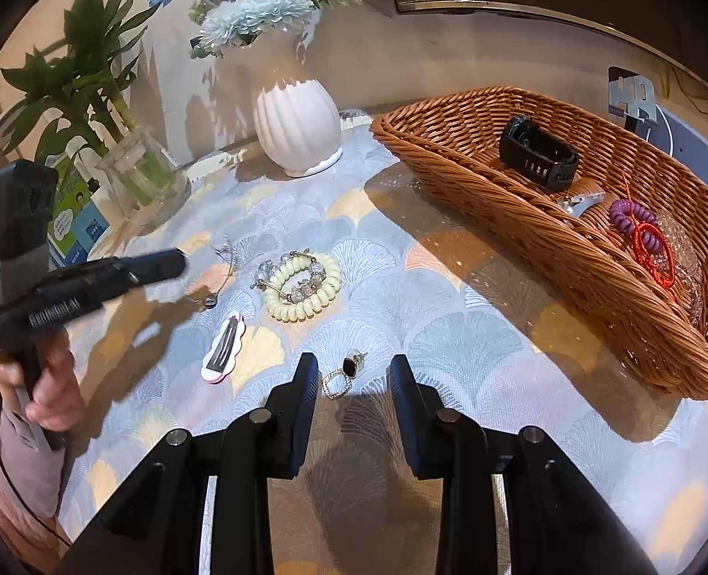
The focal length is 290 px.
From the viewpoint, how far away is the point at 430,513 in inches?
3.49

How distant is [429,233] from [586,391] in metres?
0.143

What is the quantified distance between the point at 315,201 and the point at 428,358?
187mm

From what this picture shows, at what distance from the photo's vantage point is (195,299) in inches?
8.68

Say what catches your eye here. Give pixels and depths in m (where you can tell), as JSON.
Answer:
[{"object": "black watch", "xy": [539, 154]}, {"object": "bench", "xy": [449, 315], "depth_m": 0.149}, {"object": "cream curly hair tie", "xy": [304, 284]}, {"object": "purple curly hair tie", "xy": [623, 213]}, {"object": "brown woven basket", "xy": [518, 222], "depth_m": 0.104}]

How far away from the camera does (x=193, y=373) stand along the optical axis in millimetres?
170

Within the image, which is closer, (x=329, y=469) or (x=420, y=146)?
(x=329, y=469)

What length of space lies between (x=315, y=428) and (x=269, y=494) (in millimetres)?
44

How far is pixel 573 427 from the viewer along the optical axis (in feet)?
0.296

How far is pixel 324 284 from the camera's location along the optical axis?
185mm

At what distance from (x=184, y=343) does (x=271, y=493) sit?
0.443ft

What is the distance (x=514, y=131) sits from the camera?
0.165 m

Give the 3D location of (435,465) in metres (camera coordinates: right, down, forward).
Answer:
(0.021, 0.045, 0.060)

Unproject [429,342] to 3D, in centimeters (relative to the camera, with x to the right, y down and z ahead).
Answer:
(3.9, 2.8, 14.2)

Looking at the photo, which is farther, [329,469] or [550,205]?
[329,469]

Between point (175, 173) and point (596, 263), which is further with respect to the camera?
point (175, 173)

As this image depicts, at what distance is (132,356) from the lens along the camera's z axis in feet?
0.658

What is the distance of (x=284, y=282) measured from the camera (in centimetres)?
20.0
